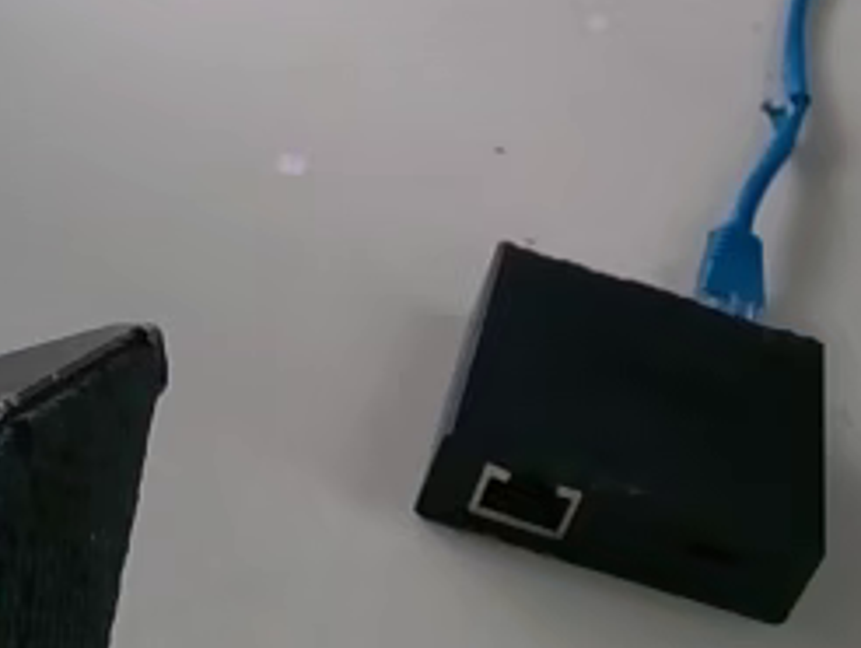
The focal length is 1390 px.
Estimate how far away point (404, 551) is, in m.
0.191
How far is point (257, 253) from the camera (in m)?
0.227
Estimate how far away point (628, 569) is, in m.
0.196
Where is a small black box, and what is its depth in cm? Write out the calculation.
Position in the image: (631, 432)
Edge pixels: (458, 378), (823, 489)
Size in pixels = sqrt((823 - 458)^2 + (489 - 378)^2) = 382 px
Physical size: about 5.4 cm
Depth = focal length * physical size / size in pixels = 1390 * 5.4 / 382 = 19.6 cm
